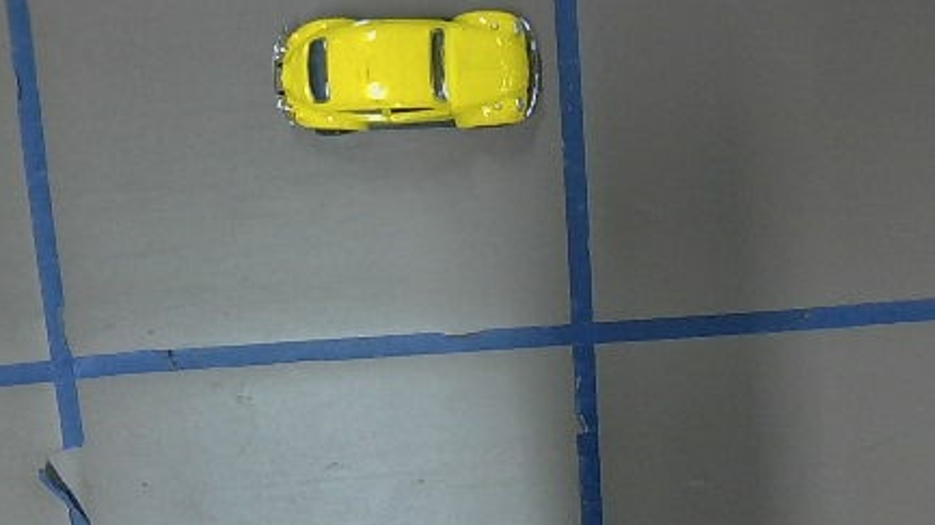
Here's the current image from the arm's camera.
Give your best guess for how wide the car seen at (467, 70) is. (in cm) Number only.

4

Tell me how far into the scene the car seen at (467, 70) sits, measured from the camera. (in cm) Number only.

41

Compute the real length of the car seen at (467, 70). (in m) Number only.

0.11

